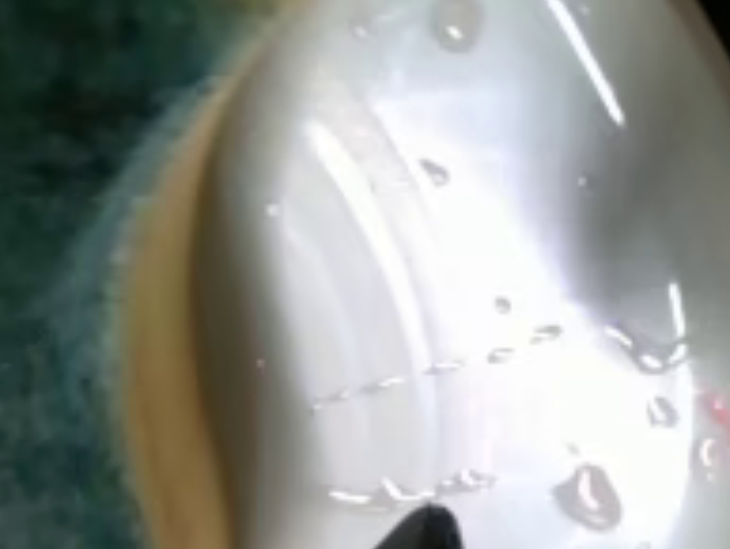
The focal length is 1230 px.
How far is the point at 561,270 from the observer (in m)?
0.110

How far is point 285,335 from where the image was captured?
12.6 centimetres

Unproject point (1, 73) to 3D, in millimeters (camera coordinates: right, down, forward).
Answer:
(-23, -13, 87)

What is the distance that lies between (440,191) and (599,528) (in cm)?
3.8

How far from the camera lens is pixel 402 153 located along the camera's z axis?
11.1cm

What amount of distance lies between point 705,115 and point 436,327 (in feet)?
0.119

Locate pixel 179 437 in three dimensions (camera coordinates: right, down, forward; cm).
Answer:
(-1.6, 1.5, 12.4)

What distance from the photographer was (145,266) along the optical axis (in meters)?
0.105

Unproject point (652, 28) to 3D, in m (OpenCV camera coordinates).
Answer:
(0.022, -0.019, 0.092)

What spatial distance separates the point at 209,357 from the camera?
5.04 inches

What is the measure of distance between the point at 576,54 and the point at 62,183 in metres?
0.040

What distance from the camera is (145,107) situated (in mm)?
85

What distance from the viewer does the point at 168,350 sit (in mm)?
119

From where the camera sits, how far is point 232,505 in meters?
0.135

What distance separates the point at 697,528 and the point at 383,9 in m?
0.056

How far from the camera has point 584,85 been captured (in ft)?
0.329
